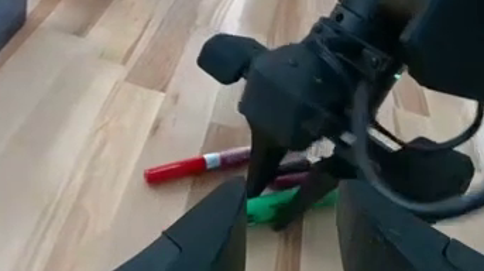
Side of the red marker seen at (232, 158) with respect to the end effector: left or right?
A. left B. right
A. left
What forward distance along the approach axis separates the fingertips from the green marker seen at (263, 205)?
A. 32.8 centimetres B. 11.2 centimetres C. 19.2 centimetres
C. 19.2 centimetres
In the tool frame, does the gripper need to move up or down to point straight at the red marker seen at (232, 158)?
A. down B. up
A. down
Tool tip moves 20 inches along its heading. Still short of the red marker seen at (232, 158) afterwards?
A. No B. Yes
A. No
